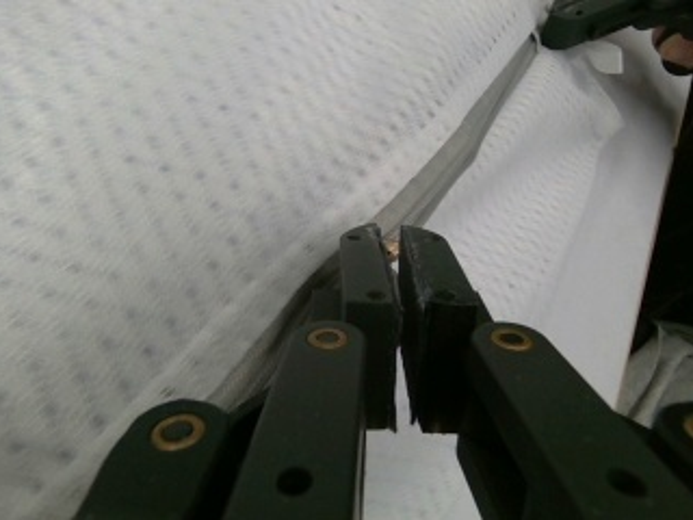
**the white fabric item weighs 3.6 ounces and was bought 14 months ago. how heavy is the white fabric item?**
3.6 ounces

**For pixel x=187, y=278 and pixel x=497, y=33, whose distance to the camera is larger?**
pixel x=497, y=33

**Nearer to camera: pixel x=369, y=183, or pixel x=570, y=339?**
pixel x=369, y=183

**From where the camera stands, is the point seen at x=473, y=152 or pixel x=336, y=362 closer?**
pixel x=336, y=362

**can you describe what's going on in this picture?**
a dark gripper with two jaws is reaching in towards a grey strip that runs between areas of white, dimpled fabric. part of another dark gripper shows at the top right. the right edge of the view is mostly dark, with some pale material lower down.

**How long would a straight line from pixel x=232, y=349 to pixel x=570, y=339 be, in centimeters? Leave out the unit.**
15.6

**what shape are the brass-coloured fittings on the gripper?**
they're round, like little rings.

